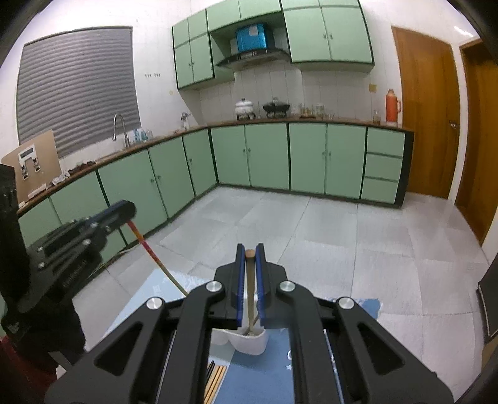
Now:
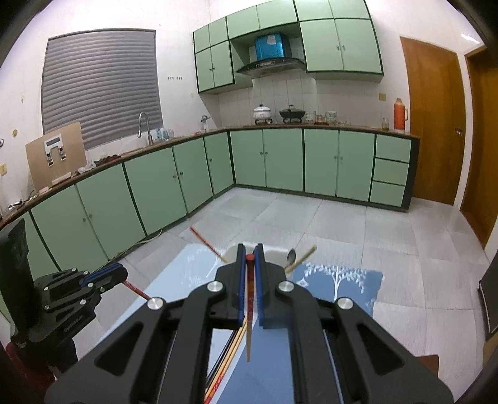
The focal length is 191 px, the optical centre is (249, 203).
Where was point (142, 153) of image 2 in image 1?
[116, 158]
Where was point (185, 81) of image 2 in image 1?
[163, 77]
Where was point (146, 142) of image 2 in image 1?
[123, 145]
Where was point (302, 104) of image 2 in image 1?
[287, 97]
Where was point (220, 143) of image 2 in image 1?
[200, 141]
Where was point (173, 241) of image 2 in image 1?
[154, 250]
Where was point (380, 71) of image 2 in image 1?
[370, 60]
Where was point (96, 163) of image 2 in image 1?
[70, 172]
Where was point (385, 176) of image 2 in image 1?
[377, 172]
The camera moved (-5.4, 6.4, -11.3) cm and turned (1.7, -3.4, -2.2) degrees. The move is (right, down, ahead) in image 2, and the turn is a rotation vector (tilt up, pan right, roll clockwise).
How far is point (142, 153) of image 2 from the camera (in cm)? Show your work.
Same point in image 1: (116, 158)
Lens distortion: too large to triangulate
Depth ≈ 135.7 cm
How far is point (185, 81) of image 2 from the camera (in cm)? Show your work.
Same point in image 1: (163, 77)
Lens distortion: too large to triangulate
Depth ≈ 209.2 cm
